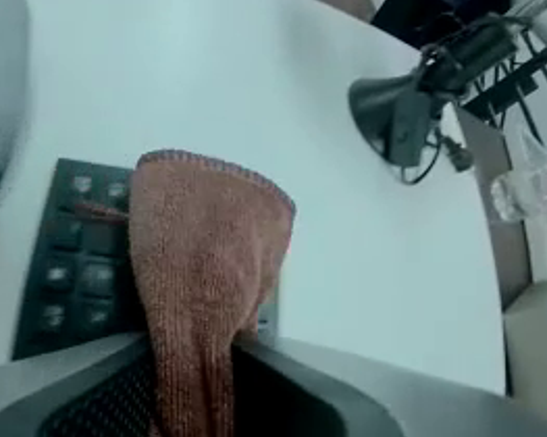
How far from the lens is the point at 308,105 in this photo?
0.254 meters

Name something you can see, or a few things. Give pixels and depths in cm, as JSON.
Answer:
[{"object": "cloth", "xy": [202, 261], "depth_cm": 10.6}]

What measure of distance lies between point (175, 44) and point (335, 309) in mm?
219

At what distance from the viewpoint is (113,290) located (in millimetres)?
127

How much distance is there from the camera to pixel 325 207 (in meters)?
0.228

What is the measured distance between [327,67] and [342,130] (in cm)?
7.1

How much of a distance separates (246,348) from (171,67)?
18.8cm

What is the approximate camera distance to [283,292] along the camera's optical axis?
0.630 feet

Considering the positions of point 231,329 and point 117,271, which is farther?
point 117,271

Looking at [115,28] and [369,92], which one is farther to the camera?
[369,92]

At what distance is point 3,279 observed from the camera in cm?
11.5

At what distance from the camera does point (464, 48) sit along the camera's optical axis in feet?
0.698

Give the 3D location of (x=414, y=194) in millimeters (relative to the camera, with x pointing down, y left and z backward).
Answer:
(-20, -130, -289)

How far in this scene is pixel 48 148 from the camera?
0.141 meters

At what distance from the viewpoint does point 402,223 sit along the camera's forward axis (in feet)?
0.873

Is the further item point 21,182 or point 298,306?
point 298,306

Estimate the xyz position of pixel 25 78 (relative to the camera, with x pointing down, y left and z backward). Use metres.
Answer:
(-0.062, 0.107, -0.102)

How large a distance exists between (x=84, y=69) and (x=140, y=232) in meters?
0.135
